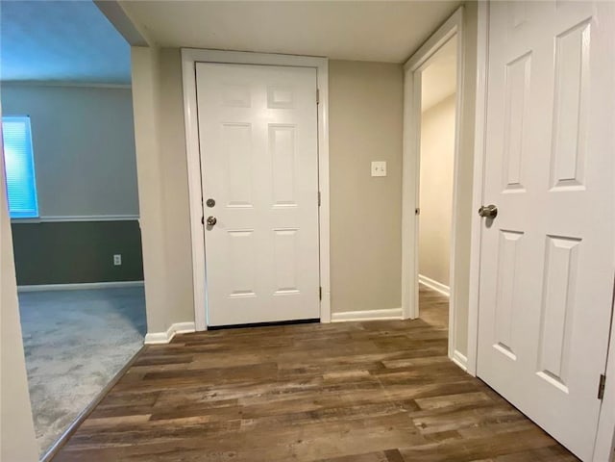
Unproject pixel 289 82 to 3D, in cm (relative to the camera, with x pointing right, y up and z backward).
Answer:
(-13, 112, -207)

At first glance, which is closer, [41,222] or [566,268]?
[566,268]

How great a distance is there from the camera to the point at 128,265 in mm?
3377

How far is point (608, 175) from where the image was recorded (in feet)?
2.92

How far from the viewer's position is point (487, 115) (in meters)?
1.38

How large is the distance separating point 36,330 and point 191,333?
1.27 meters

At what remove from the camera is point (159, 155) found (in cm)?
191

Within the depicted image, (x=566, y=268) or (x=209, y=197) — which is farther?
(x=209, y=197)

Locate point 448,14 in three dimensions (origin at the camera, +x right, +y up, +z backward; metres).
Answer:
(0.83, 1.27, -1.61)

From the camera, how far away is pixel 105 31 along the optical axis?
2.15 metres

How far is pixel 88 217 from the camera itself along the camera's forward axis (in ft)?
10.8

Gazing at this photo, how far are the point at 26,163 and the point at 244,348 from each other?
11.6ft

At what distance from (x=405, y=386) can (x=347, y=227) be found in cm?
119

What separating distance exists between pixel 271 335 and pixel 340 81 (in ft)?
6.61

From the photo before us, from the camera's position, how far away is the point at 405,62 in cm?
215

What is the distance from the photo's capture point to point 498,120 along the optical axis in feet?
4.31

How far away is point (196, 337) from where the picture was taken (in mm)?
2020

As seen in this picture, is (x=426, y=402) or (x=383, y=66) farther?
(x=383, y=66)

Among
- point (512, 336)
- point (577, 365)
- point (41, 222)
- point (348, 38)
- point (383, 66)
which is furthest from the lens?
point (41, 222)

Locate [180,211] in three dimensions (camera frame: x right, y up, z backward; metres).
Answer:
(-0.95, 0.15, -2.03)

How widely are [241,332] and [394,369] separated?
113 centimetres

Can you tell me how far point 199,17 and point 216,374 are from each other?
208 centimetres

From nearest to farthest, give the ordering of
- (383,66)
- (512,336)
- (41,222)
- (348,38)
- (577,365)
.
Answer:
(577,365), (512,336), (348,38), (383,66), (41,222)
